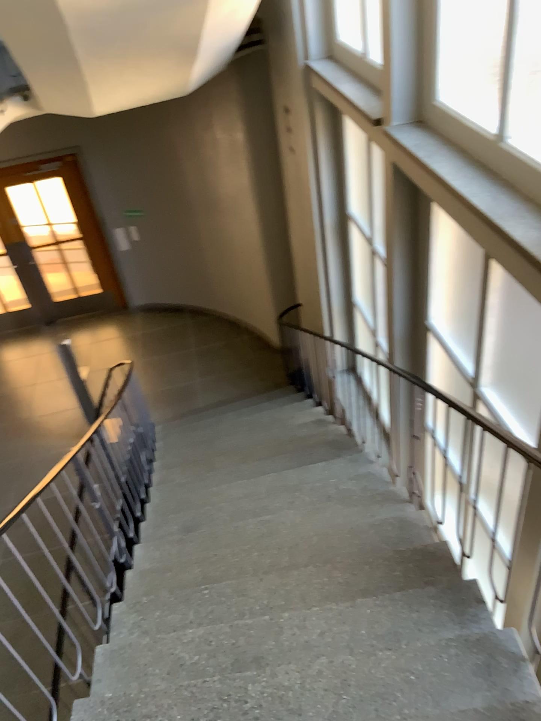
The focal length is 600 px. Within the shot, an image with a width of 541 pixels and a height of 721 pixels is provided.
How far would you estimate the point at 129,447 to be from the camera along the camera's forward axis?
430 cm

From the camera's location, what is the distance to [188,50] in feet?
12.7

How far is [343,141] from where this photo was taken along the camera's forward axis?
4.20 meters

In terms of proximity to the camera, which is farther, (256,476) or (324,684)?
(256,476)

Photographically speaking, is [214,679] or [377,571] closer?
[214,679]

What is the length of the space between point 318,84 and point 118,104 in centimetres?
157

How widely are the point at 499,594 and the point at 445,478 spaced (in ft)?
3.55

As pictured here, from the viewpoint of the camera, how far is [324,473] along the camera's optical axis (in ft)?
13.7

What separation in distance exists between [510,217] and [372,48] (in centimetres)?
141

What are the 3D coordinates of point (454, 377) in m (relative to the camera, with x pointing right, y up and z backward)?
(1.00, -0.13, -3.26)

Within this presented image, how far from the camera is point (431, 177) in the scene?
8.19 feet

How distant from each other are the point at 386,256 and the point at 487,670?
2148 millimetres

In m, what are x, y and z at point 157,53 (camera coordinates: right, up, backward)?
(-0.69, 1.86, -3.74)

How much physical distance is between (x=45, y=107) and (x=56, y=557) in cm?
346

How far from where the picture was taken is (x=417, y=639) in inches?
88.8

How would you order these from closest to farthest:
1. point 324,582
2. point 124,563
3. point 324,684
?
point 324,684 < point 324,582 < point 124,563

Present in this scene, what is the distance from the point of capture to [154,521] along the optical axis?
385cm

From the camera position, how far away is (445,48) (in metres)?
2.65

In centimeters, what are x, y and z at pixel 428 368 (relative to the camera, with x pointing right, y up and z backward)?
(96, -10, -363)

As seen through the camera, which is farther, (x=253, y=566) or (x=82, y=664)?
(x=253, y=566)

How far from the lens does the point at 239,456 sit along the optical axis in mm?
4797

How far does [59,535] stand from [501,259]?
2.00m

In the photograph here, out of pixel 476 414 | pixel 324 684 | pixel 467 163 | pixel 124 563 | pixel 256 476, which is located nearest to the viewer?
pixel 324 684
